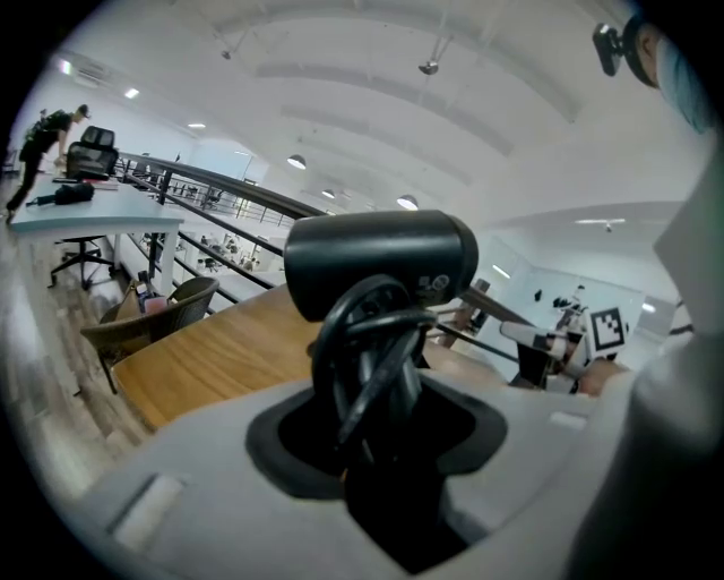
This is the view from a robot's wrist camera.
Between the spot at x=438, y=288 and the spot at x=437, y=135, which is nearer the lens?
the spot at x=438, y=288
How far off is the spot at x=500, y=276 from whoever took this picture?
about 369 cm
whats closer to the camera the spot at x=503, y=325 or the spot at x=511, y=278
the spot at x=503, y=325
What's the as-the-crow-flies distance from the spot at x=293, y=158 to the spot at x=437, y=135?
about 361 cm
